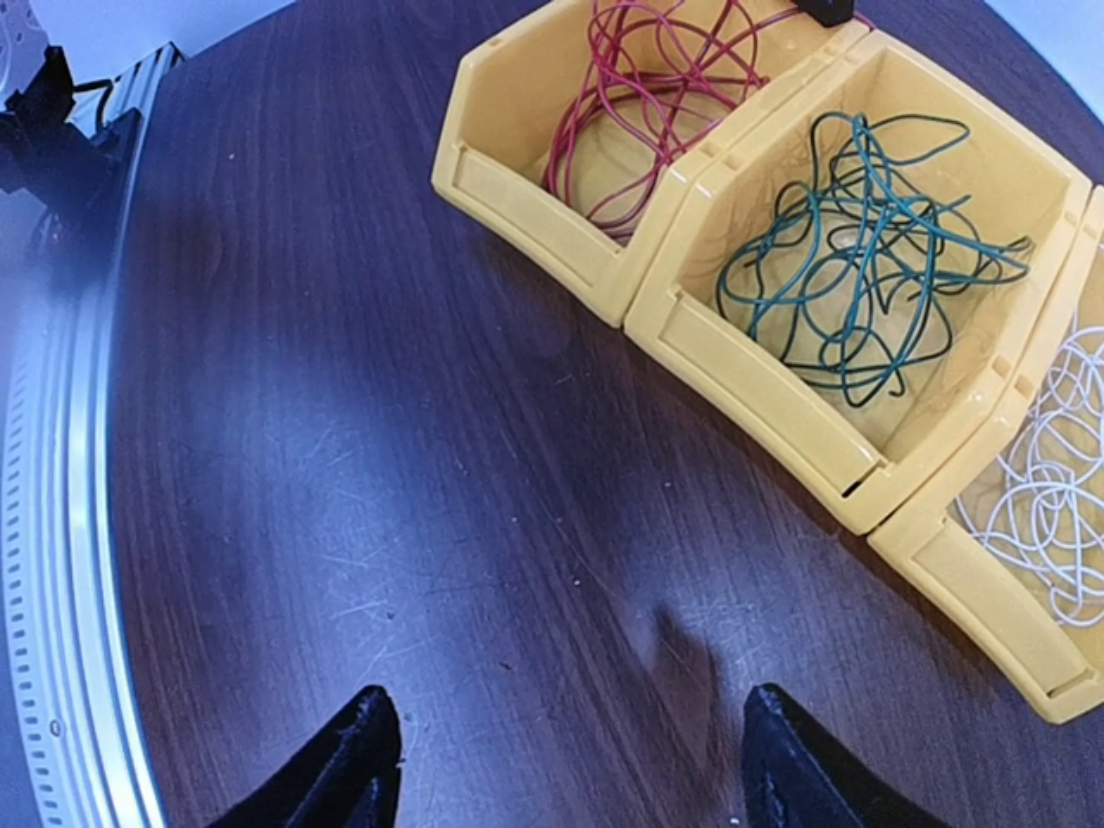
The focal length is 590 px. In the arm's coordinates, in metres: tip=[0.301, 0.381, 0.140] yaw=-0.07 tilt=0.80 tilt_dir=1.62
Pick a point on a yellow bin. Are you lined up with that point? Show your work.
Yellow bin: at (859, 457)
Spot straight below the gripper: (608, 673)
Error right in the picture ≈ 0.090 m
Error up in the picture ≈ 0.066 m
Picture right, in the arm's axes = (cos(yaw), sin(yaw)) = (cos(-0.07), sin(-0.07)) = (0.998, -0.070)
Picture up, in the arm's axes = (-sin(yaw), cos(yaw)) = (0.070, 0.998)
Move = error right × picture right + error up × picture up = 0.090 × (0.998, -0.070) + 0.066 × (0.070, 0.998) = (0.094, 0.060) m
Target = tip + move = (0.301, 0.381) + (0.094, 0.060) = (0.395, 0.441) m
Length of the move = √(0.094² + 0.060²) = 0.112 m
Lined up (within 0.02 m)? 0.112 ≥ 0.02, so no
